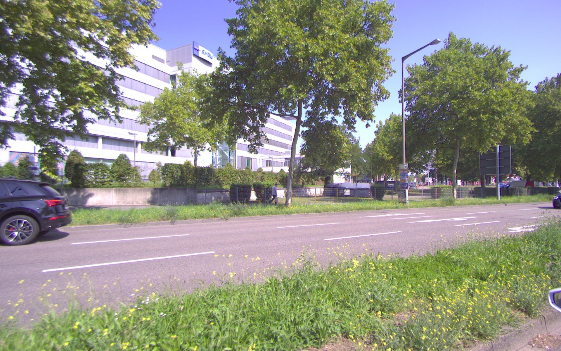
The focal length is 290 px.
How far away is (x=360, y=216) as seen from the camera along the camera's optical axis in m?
13.1

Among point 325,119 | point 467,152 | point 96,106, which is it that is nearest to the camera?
point 96,106

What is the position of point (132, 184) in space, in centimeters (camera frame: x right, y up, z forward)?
(-1123, -51, 2148)

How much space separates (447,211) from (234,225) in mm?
11448

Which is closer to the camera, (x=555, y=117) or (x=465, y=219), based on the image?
(x=465, y=219)

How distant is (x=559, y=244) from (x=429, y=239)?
241 cm

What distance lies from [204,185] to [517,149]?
37.7 meters

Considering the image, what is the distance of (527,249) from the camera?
4.92m

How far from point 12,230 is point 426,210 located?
56.4 feet

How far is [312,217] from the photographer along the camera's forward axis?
506 inches

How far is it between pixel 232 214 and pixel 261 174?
2235 centimetres

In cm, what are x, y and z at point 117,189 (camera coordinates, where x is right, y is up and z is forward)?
(-1154, -80, 2012)

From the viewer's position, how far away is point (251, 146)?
18.0m

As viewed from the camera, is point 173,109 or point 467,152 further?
point 467,152

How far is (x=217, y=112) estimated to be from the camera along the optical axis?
1660 centimetres

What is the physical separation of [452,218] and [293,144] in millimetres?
8824

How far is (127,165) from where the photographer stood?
2071cm

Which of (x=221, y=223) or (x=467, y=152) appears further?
(x=467, y=152)

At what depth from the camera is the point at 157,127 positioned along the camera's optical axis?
114 feet

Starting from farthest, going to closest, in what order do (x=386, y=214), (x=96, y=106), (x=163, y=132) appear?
(x=163, y=132)
(x=386, y=214)
(x=96, y=106)

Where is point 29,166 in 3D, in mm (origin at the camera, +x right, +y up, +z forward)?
(-18655, 762, 21224)

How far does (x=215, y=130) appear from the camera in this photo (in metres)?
37.6

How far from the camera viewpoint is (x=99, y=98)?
11.5m
